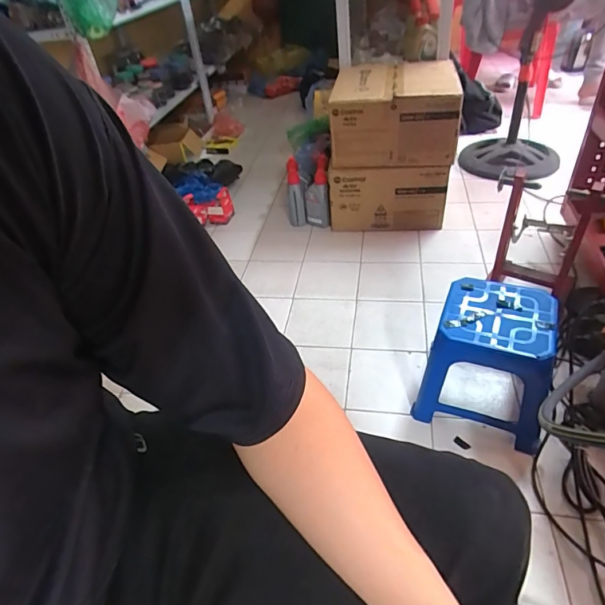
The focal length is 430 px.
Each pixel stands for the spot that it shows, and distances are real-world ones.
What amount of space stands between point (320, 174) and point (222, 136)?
1255 millimetres

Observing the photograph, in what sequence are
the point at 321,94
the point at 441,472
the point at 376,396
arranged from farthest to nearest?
the point at 321,94, the point at 376,396, the point at 441,472

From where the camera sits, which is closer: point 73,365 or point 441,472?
point 73,365

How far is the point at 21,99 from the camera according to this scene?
0.17m

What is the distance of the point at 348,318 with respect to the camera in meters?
1.31

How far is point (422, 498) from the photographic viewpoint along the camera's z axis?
344 millimetres

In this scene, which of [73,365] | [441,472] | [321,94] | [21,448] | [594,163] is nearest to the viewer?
[21,448]

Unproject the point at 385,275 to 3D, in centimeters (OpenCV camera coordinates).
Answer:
(28.8, -9.4, 147.5)

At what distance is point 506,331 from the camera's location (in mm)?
860

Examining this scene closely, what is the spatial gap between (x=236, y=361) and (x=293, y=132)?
201.5 centimetres

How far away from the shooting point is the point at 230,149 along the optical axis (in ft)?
8.55

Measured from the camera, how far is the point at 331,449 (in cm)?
30.8

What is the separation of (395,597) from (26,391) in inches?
10.33

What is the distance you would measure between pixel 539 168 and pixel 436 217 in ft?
2.27

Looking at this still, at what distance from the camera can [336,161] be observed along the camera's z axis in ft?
5.14

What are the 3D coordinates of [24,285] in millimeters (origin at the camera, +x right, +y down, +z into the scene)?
(-123, -8, 189)

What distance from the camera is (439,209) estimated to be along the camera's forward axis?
156.5cm

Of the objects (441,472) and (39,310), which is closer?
(39,310)

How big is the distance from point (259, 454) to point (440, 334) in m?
0.64

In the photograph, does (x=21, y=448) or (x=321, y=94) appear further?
(x=321, y=94)

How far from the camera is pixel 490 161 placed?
6.482 ft

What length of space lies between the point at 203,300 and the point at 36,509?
0.14m

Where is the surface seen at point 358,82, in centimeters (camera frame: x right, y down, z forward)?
(21.2, -82.9, 160.8)
